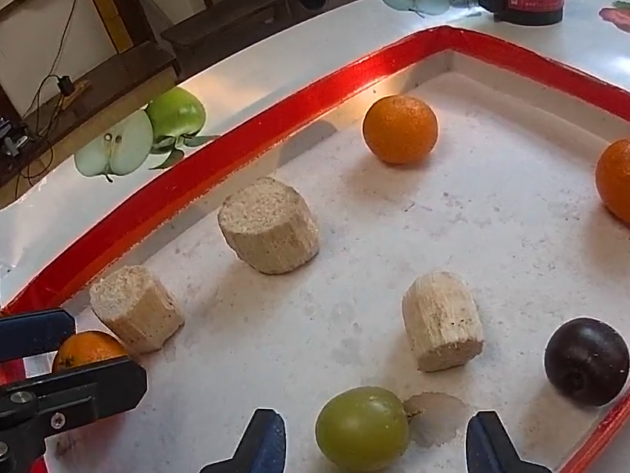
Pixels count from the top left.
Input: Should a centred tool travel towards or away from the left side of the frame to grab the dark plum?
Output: away from
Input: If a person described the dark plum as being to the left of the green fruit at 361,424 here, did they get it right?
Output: no
